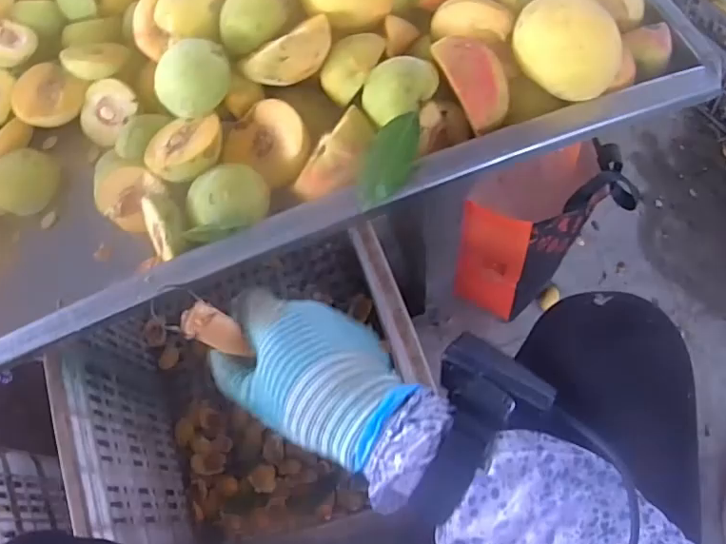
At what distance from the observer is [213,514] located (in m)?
0.71

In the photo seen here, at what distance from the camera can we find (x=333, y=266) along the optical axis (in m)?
0.84

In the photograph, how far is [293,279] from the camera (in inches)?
32.72

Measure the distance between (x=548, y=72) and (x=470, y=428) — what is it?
0.23m

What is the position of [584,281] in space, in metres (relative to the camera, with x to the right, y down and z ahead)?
(0.321, 0.003, 0.799)

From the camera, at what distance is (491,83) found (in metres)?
0.36

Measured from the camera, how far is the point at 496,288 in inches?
28.16

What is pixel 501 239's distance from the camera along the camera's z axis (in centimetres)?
64.0

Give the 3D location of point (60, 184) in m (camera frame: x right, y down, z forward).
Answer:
(-0.256, -0.083, 0.457)

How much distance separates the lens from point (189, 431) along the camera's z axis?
0.76 m

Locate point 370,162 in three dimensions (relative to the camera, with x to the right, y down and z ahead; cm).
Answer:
(0.7, -6.8, 36.4)

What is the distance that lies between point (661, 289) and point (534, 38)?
59.2 cm

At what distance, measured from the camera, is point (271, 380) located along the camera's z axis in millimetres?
330

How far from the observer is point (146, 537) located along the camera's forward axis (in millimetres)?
576
